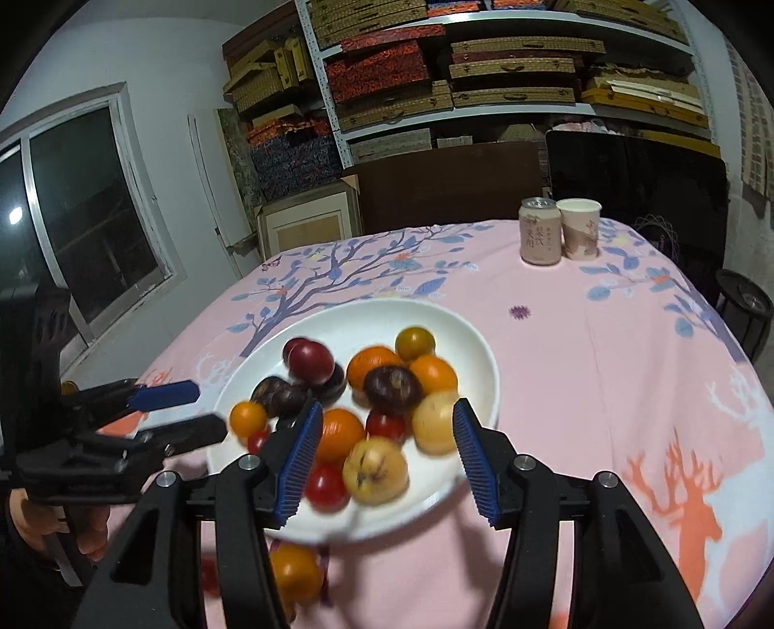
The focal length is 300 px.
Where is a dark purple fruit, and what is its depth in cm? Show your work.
Position in the image: (393, 384)
Endpoints: (363, 389), (422, 389)
Size in pixels = 422 − 363 = 59 px
Real size ≈ 4.0 cm
Distance = focal length × real size ÷ size in pixels = 300 × 4.0 ÷ 59 = 20.3 cm
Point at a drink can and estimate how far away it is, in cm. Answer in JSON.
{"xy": [540, 231], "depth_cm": 36.1}
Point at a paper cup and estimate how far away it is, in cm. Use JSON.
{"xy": [579, 228], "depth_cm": 34.6}
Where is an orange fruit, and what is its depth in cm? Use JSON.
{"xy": [295, 573], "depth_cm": 11.9}
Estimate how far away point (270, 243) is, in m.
1.510
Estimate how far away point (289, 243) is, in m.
1.474
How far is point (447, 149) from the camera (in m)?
1.086
